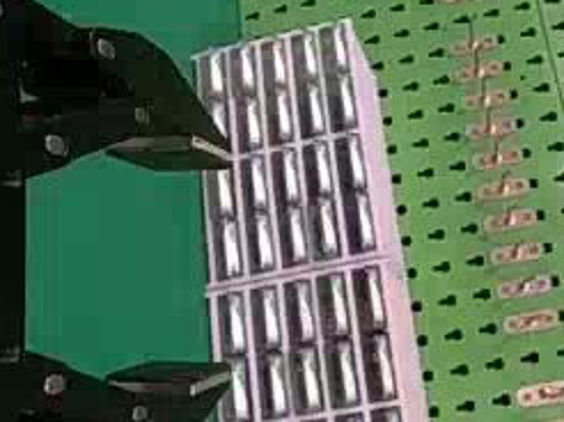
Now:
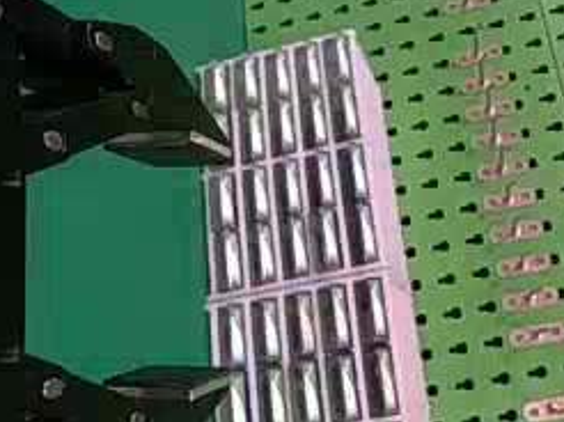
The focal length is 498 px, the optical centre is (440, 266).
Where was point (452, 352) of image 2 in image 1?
[448, 338]
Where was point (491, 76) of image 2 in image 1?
[486, 66]
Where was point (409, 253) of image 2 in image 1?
[405, 241]
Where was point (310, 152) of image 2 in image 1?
[308, 141]
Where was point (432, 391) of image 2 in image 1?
[428, 376]
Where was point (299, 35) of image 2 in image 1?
[293, 22]
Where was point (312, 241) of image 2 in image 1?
[311, 231]
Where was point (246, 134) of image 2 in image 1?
[243, 124]
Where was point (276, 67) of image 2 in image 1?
[272, 56]
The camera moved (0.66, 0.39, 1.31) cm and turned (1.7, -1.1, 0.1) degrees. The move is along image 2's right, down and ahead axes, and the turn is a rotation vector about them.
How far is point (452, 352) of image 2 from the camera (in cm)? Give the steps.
In image 1: (448, 338)
Lens distortion: small
With the camera's turn undone = (448, 338) rotated by (-1.7, 1.1, -0.1) degrees = (458, 353)
Shift in x = 458 - 452 = 6 px, too small to triangulate
Depth by eye: about 70.4 cm
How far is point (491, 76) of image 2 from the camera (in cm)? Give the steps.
In image 1: (486, 66)
Lens distortion: small
With the camera's turn undone = (486, 66) rotated by (-1.7, 1.1, -0.1) degrees = (495, 83)
Shift in y = 83 - 76 = 7 px, too small to triangulate
Depth by eye: about 77.4 cm
